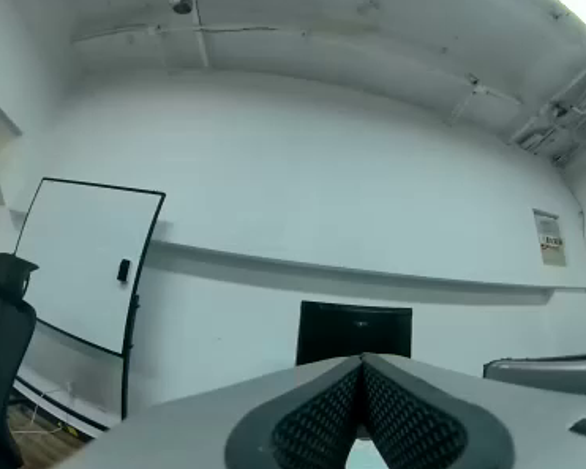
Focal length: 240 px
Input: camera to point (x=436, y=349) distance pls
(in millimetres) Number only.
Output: 1232
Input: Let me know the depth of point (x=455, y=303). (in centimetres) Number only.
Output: 132.4
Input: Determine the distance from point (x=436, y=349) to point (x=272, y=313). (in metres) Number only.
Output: 1.065
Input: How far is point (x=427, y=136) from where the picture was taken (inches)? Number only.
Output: 64.5
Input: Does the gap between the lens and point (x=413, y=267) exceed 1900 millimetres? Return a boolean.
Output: false
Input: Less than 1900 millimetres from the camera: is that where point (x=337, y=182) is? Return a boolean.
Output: true
